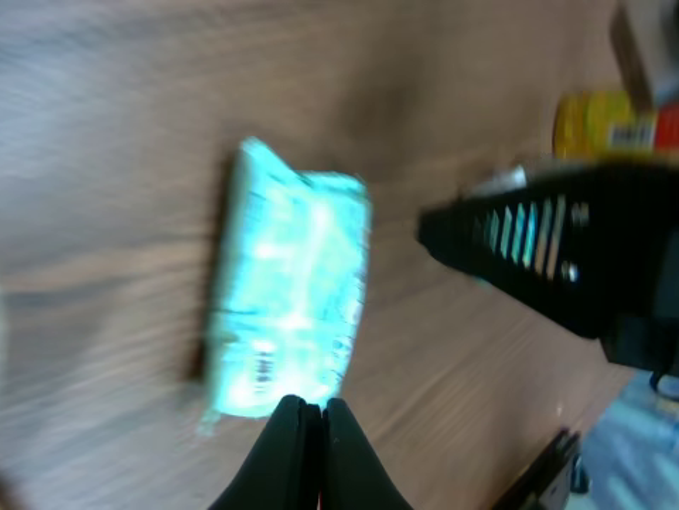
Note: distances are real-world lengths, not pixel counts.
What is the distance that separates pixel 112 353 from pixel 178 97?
0.108 m

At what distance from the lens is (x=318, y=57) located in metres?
0.227

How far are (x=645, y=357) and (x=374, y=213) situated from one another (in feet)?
0.519

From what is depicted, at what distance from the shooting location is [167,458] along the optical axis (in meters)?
0.210

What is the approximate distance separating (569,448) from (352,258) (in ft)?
1.551

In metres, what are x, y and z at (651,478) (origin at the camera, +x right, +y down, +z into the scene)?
(0.575, 0.412, 0.873)

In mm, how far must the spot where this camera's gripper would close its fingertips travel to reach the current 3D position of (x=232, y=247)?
113

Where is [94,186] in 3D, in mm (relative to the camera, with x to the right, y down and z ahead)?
(-92, -26, 167)

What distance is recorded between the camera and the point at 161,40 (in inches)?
6.86

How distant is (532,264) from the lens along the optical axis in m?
0.182

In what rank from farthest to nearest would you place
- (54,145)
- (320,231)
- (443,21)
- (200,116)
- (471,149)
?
(471,149) > (443,21) > (320,231) > (200,116) > (54,145)

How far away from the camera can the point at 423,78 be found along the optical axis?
284mm

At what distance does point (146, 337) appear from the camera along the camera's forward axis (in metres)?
0.192

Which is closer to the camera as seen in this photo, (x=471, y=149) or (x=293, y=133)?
(x=293, y=133)

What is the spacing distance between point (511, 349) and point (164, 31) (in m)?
0.392

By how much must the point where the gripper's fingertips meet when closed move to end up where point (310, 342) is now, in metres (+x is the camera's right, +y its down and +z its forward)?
(-0.008, 0.008, 0.128)

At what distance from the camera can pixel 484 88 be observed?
33.0 cm

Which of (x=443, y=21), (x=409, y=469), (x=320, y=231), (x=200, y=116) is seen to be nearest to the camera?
(x=200, y=116)

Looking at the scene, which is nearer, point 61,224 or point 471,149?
point 61,224

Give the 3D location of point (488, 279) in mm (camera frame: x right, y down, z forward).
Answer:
(61, 10, 193)

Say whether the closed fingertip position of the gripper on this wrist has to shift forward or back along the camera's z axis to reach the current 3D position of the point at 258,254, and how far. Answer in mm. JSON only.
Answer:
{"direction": "forward", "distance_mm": 97}

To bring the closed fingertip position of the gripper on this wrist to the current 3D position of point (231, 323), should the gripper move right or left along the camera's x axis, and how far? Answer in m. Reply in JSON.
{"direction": "left", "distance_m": 0.040}

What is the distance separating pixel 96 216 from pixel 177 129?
0.047 m

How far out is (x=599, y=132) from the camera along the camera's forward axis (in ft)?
1.281

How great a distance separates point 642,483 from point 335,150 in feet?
3.187

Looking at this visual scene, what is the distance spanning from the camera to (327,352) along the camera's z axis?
0.762 ft

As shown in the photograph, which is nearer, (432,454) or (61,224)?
(61,224)
